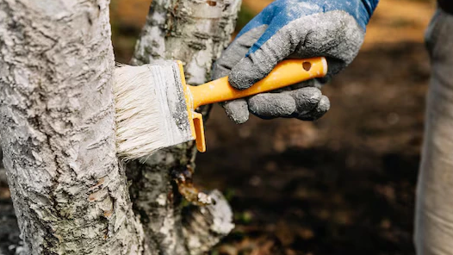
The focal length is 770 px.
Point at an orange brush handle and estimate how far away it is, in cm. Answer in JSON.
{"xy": [262, 85], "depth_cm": 87.3}
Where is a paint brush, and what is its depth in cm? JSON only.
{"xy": [177, 102], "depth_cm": 84.3}
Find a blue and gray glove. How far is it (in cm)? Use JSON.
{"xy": [297, 38], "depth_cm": 85.2}
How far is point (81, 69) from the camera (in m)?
0.773
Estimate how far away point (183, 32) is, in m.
0.915
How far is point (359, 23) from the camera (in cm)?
91.5
